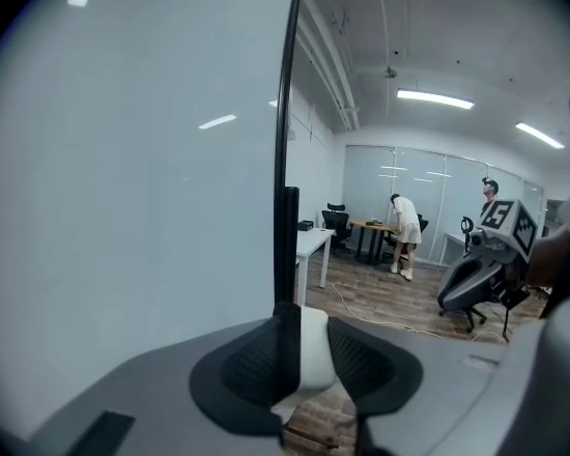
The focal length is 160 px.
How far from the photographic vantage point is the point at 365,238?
316.2cm

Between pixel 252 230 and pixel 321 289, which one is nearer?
pixel 252 230

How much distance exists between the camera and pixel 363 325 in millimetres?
81

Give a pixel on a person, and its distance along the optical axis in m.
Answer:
[407,224], 2.095 m

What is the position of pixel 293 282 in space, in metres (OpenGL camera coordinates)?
(0.013, -0.083, -0.230)

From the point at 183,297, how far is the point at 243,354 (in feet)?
0.190

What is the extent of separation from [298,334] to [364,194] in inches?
148.47

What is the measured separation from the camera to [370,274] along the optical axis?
7.653ft

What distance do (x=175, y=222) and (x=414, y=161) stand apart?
4076 mm

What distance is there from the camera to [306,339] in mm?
95

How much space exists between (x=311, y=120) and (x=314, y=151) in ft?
1.702

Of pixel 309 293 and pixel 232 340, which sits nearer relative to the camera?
pixel 232 340

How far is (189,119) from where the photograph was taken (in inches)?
3.21

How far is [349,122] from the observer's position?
9.628ft

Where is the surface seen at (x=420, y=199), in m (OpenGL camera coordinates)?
(2.863, 0.677, -2.655)

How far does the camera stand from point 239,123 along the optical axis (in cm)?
11.7

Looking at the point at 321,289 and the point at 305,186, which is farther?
the point at 305,186

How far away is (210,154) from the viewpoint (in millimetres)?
101
